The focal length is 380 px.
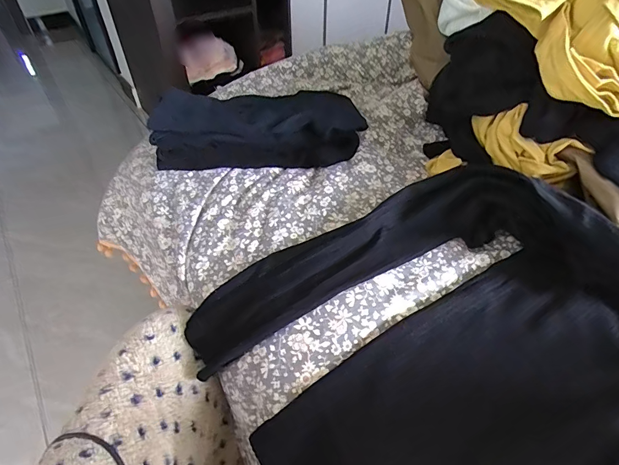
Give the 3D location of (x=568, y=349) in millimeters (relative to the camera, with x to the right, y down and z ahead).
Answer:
(227, 102, 335)

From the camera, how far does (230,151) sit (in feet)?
1.773

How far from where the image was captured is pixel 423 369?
1.087ft

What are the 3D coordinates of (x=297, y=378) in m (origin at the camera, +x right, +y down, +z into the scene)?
(-0.011, 0.134, 0.352)

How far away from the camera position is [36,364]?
90.7 cm

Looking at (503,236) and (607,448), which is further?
(503,236)

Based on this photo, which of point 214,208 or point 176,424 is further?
point 214,208

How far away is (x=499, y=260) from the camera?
410 mm

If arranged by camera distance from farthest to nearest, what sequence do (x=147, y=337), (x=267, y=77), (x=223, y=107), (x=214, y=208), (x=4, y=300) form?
1. (x=4, y=300)
2. (x=267, y=77)
3. (x=223, y=107)
4. (x=214, y=208)
5. (x=147, y=337)

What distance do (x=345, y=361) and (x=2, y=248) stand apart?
1.376 m

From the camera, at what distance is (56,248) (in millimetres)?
1200

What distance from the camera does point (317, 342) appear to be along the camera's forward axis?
0.361 metres

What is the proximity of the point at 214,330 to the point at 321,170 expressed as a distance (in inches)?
10.12

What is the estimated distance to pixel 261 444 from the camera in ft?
1.109

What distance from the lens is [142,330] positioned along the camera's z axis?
1.383ft

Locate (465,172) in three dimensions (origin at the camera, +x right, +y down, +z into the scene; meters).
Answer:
(0.168, -0.064, 0.412)

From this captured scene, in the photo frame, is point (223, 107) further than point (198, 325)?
Yes

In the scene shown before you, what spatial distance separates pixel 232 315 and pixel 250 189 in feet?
0.620

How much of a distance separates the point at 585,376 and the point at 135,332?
43.5 cm

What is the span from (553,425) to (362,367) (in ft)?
0.495

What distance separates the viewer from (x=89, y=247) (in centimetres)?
120.3

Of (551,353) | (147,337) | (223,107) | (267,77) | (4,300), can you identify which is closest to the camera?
(551,353)

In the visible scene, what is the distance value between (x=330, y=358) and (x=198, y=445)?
178 mm
